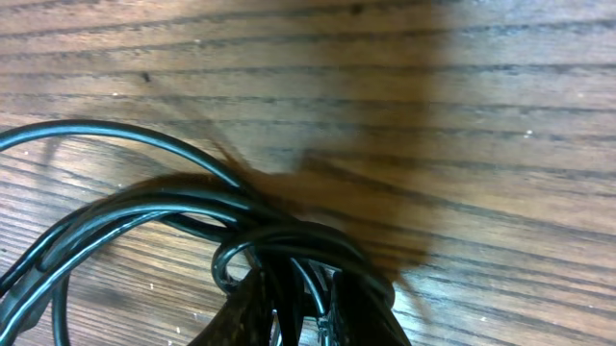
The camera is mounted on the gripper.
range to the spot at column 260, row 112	8.3 cm
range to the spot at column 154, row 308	12.5 cm
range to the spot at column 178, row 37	8.0 cm
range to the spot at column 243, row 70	8.0 cm
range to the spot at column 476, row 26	6.5 cm
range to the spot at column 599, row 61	6.3 cm
